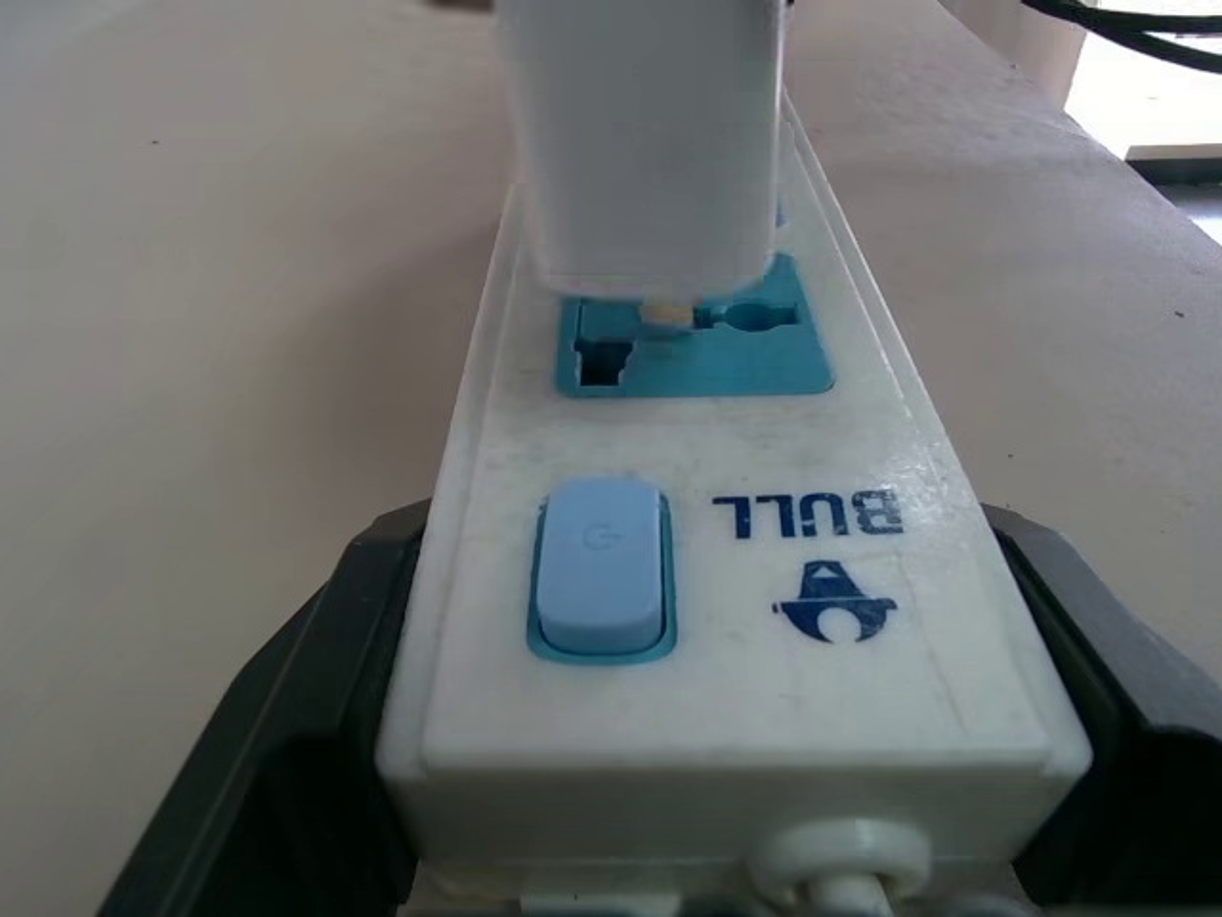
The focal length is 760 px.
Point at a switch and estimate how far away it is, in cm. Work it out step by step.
Pixel: (600, 593)
Edge pixels: (537, 567), (663, 567)
Size in the image = 663 - 537 = 126 px
Real size: about 1.1 cm
Depth = focal length * real size / size in the image = 760 * 1.1 / 126 = 6.6 cm
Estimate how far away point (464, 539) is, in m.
0.074
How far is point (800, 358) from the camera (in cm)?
9.3
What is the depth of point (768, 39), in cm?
6.1
